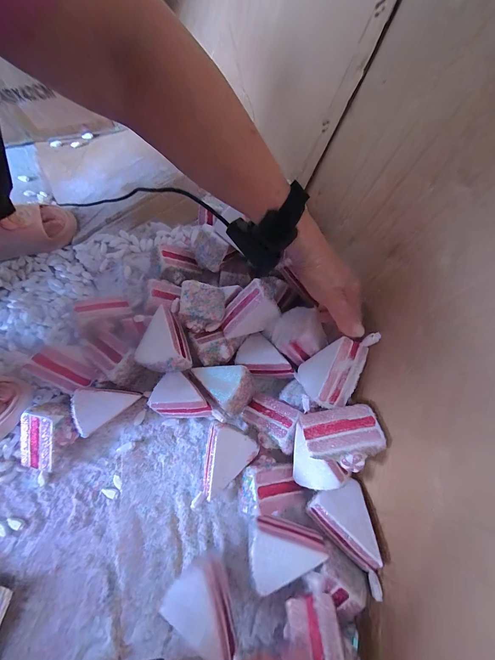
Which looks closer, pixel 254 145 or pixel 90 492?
pixel 254 145

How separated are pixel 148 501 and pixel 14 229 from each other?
56.1 centimetres

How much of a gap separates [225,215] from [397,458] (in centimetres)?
46.1

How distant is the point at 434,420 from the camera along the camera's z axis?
10.11 inches

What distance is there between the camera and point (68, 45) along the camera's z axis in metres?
0.197

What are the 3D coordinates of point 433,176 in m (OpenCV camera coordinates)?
(0.187, -0.154, 0.270)

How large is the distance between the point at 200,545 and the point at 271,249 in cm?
39.8

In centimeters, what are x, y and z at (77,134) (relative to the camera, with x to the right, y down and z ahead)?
(-46.4, -53.1, 73.0)

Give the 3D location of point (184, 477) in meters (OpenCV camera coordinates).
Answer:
(-0.092, 0.216, 0.394)

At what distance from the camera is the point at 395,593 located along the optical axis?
0.286m

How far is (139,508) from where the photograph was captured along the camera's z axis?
0.377 meters

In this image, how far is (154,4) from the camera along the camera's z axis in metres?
0.188

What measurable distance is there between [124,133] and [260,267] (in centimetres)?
67.8

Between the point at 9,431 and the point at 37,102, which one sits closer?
the point at 9,431

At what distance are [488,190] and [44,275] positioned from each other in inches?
27.52

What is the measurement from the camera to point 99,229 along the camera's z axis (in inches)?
21.73

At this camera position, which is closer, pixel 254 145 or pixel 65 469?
pixel 254 145

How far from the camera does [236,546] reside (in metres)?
0.362

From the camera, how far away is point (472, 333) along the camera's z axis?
0.755 feet

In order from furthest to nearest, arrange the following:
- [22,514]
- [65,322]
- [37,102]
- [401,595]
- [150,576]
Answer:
[37,102] > [65,322] > [22,514] > [150,576] > [401,595]

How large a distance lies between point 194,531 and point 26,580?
226mm

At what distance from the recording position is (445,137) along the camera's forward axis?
0.869 feet

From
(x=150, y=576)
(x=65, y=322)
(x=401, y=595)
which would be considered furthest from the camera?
(x=65, y=322)
